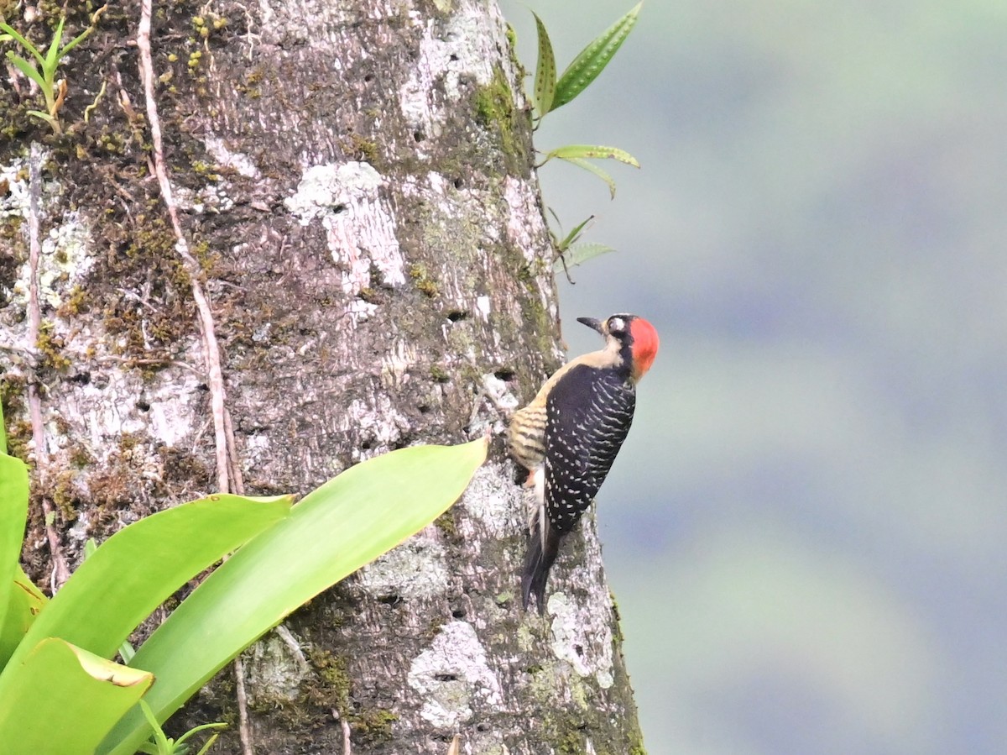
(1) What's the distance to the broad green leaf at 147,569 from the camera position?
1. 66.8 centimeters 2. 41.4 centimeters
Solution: 1
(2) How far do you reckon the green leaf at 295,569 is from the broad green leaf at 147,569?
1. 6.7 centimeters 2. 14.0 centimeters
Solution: 1
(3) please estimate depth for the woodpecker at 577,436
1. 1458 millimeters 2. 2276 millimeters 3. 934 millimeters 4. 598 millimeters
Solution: 3
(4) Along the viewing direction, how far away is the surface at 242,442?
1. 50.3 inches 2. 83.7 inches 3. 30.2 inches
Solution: 3
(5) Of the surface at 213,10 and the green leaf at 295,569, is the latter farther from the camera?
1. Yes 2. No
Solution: 2
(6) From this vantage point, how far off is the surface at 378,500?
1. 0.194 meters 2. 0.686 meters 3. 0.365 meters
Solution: 2
